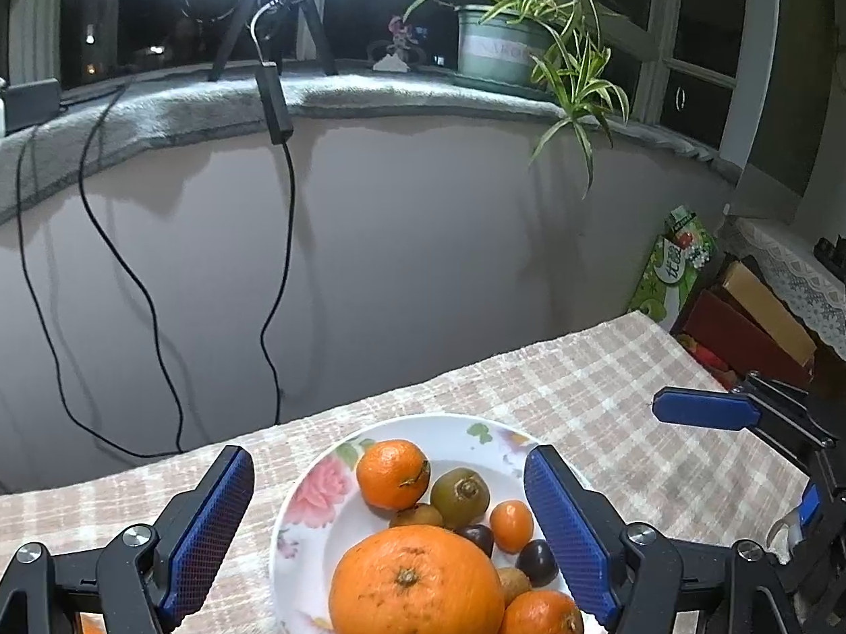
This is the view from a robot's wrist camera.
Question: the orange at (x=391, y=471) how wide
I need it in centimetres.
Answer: Approx. 3.7 cm.

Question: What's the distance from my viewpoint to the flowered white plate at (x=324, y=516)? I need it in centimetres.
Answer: Approx. 19.6 cm.

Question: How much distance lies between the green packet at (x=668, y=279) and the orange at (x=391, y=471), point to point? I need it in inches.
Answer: Approx. 30.6 in.

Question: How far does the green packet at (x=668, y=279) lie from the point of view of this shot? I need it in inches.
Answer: Approx. 27.4 in.

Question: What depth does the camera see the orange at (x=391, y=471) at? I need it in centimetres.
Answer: Approx. 19.4 cm.

